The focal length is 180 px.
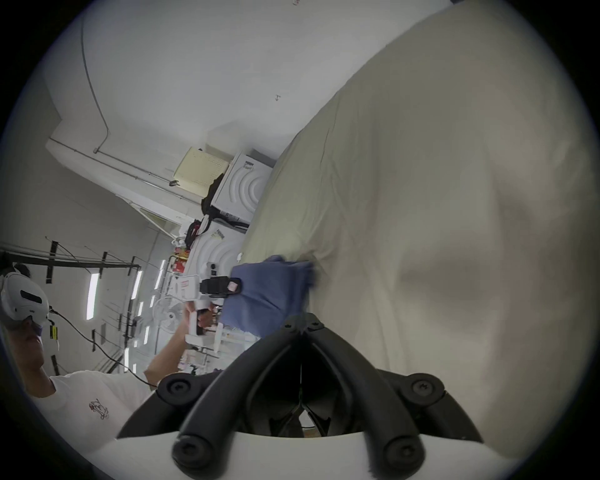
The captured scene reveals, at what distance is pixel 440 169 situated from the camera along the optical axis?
0.154m

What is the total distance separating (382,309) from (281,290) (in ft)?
0.577

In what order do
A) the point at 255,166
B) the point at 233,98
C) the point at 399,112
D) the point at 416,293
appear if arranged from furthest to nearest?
the point at 255,166
the point at 233,98
the point at 399,112
the point at 416,293

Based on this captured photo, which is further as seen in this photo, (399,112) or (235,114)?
(235,114)

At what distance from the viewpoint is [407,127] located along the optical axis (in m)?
0.215

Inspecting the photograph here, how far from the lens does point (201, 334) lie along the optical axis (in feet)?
1.124

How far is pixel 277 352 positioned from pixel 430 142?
0.908 feet

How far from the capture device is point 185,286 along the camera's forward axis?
0.356 meters

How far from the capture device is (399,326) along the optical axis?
5.79 inches

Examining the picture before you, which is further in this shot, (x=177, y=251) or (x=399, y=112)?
(x=177, y=251)

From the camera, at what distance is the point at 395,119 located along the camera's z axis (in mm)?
246

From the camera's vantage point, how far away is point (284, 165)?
98.0 centimetres

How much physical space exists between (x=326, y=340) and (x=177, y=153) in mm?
2587

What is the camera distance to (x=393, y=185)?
0.714 ft

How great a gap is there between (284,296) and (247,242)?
0.765 meters

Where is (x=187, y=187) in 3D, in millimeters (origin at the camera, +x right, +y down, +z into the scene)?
(-1102, -517, 1459)

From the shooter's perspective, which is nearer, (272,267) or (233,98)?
(272,267)

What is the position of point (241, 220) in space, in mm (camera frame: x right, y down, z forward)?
(-460, -154, 1342)

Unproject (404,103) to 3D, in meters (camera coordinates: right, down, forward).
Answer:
(0.196, -0.256, 0.230)

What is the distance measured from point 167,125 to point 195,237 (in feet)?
4.499

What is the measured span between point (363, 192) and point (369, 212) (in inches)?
1.68

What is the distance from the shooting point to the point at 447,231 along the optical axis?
13.4 centimetres

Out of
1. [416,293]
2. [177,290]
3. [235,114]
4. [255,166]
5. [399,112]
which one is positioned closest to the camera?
[416,293]
